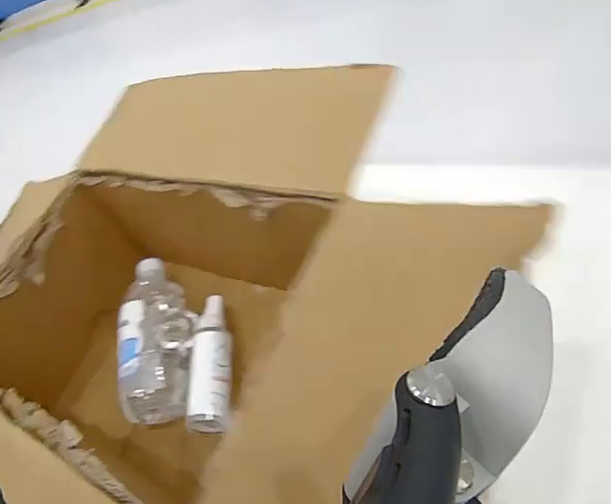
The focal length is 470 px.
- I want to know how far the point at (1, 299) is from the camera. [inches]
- 15.4 in
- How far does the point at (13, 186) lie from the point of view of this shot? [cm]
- 205.3 cm
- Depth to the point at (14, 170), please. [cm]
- 213.8 cm
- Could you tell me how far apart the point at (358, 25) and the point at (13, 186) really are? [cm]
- 173.7 cm
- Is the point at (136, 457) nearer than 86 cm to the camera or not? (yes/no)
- Yes
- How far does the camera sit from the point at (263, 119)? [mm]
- 380 mm
